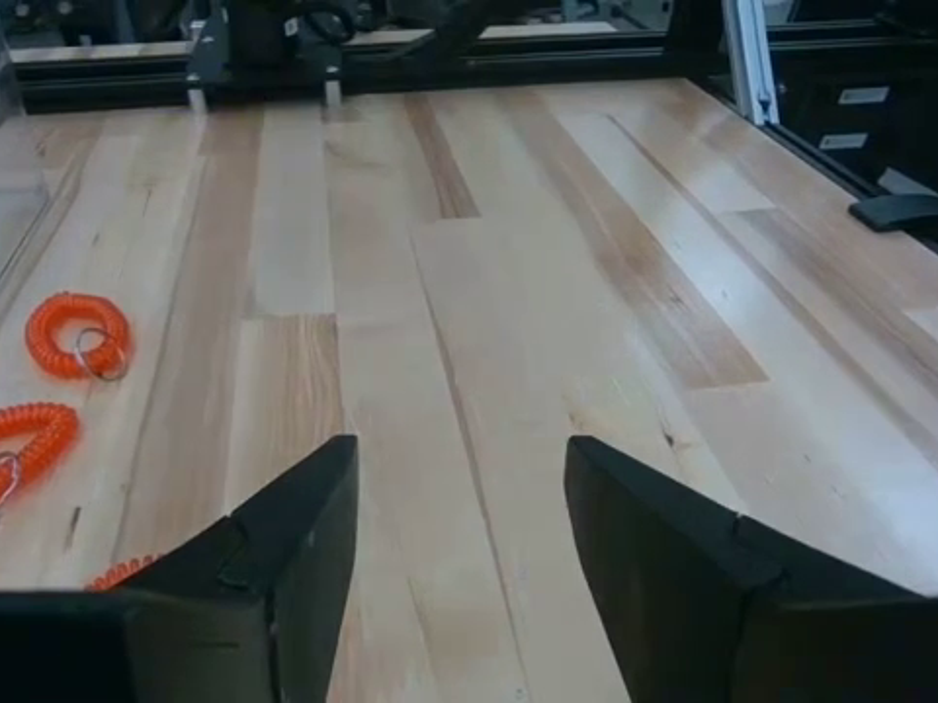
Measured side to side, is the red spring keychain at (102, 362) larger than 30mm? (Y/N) Y
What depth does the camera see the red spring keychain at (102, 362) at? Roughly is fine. 269mm
